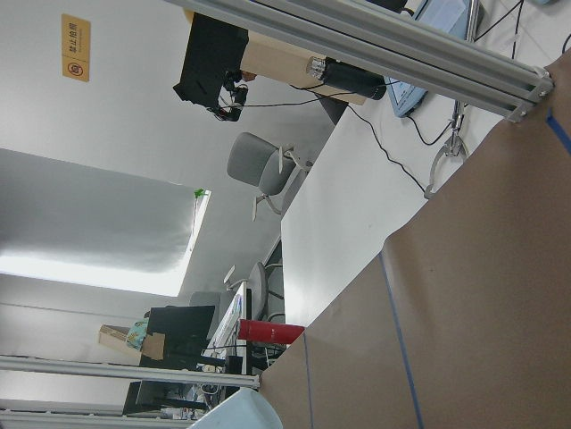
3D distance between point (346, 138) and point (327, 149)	0.14m
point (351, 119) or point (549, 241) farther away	point (351, 119)
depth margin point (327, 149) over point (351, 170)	0.21m
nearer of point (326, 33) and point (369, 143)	point (326, 33)
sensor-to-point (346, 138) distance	1.36m
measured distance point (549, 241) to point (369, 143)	0.75m
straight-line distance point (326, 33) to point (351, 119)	0.93m
